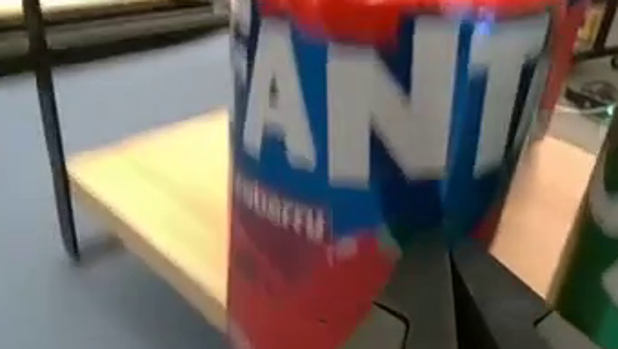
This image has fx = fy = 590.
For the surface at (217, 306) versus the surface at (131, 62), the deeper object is the surface at (131, 62).
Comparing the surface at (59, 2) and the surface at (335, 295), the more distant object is the surface at (59, 2).
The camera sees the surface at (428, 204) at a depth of 10.6 centimeters.
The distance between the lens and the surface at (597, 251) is 10.1 centimeters.
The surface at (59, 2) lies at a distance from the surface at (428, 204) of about 44.5 centimeters.
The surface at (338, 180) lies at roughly 10.6 centimeters from the camera.
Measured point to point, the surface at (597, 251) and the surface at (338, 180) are 4.9 centimeters apart.
